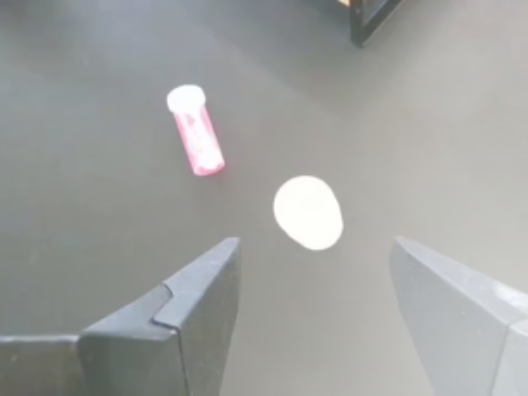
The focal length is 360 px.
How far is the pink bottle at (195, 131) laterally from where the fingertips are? Left 7.9 cm
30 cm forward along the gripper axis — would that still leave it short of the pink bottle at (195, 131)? No
